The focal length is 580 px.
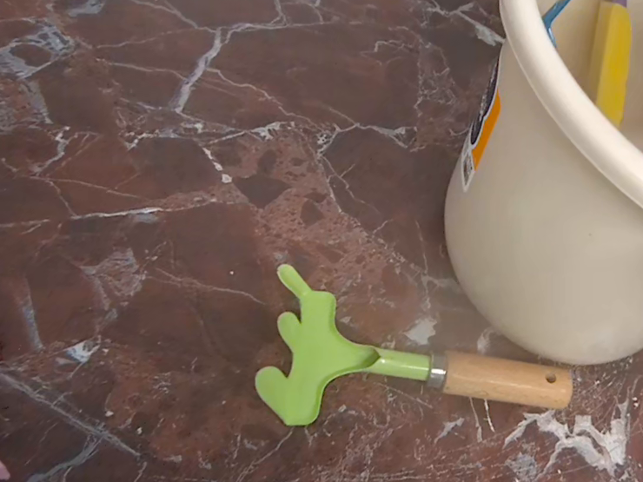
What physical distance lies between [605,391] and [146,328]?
10.69 inches

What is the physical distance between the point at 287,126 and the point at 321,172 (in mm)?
41

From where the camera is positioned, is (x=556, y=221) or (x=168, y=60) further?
(x=168, y=60)

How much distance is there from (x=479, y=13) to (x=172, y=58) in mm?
273

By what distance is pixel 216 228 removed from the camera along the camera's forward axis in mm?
369

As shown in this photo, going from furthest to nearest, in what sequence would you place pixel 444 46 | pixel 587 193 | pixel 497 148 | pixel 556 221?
pixel 444 46 > pixel 497 148 > pixel 556 221 > pixel 587 193

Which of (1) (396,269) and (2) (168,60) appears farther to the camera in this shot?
(2) (168,60)

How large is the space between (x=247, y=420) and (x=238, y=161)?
0.510 ft

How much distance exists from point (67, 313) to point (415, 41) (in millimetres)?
317

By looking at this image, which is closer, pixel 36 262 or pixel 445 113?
pixel 36 262

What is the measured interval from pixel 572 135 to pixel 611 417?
0.22 meters

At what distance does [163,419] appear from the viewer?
1.022 ft

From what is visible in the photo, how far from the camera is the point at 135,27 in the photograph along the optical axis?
17.24 inches

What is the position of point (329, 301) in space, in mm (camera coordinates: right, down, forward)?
(8, 32, 345)

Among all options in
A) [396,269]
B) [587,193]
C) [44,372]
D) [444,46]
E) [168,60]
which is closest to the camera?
[587,193]

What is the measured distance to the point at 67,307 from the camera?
333 mm

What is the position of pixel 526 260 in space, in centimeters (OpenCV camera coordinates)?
(10.6, 0.9, 28.7)

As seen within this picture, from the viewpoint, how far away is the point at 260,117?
1.371 ft

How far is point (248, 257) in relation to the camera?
36.2 cm

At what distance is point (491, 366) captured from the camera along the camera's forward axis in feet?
1.06

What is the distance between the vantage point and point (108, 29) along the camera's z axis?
43.2cm

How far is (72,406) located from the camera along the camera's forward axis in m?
0.31

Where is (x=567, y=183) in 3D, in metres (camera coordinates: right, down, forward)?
(0.106, -0.023, 0.234)
